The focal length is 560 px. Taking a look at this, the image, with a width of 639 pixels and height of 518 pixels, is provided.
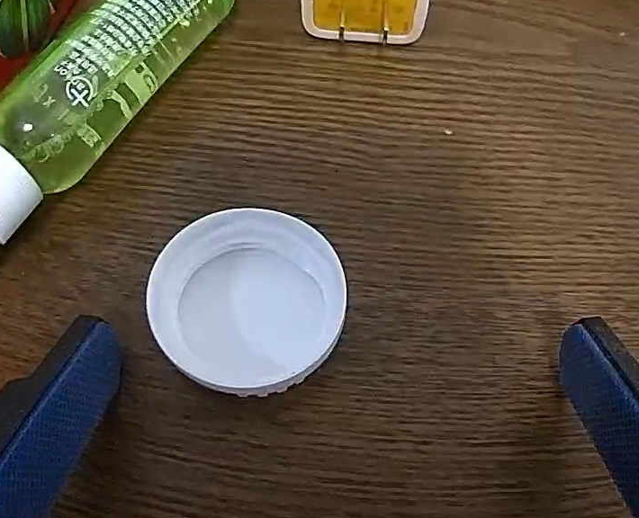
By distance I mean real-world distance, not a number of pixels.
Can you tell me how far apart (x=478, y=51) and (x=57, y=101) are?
13.2 cm

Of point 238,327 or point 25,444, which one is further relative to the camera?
point 238,327

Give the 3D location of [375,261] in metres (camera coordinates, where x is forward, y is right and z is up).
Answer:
(0.135, 0.014, -0.001)

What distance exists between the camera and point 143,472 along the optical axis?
11.0 cm

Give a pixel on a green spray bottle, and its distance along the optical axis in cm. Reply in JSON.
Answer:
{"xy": [105, 72], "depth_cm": 12.9}

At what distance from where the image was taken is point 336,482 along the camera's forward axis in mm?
111

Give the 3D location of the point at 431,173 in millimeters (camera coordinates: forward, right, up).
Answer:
(147, 30, 23)

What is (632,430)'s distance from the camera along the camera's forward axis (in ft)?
0.259

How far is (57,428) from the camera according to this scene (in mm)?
85

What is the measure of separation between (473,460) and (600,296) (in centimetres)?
5.4

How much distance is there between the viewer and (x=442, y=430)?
0.116 metres

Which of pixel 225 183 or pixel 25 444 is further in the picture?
pixel 225 183

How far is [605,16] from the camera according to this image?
184 mm

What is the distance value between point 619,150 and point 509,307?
0.068 metres

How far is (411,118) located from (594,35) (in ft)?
0.294

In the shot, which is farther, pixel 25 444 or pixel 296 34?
pixel 296 34

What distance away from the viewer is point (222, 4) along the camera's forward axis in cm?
15.6

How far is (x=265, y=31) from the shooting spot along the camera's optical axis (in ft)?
0.566

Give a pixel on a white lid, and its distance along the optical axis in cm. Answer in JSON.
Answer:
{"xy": [247, 299], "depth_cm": 12.2}
